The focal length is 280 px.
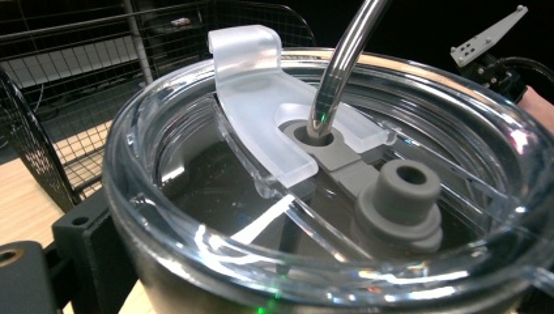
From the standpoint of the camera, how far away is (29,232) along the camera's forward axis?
29.9 centimetres

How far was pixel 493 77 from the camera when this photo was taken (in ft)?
1.132

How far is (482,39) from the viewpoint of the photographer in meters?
0.352

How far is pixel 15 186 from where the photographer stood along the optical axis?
35.4 cm

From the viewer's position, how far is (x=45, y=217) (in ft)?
1.029

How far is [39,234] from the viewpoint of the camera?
29.5cm
